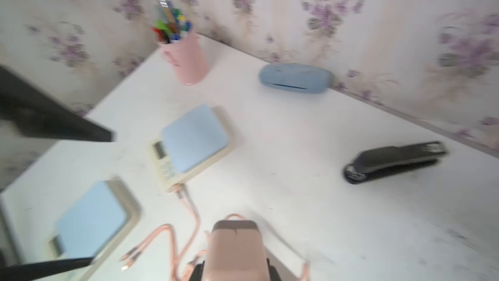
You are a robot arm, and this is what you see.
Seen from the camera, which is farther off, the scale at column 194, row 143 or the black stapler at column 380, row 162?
The scale.

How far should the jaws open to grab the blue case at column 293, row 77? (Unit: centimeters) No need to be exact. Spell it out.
Six centimetres.

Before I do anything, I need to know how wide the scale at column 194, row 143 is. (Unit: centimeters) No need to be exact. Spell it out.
Seventeen centimetres.

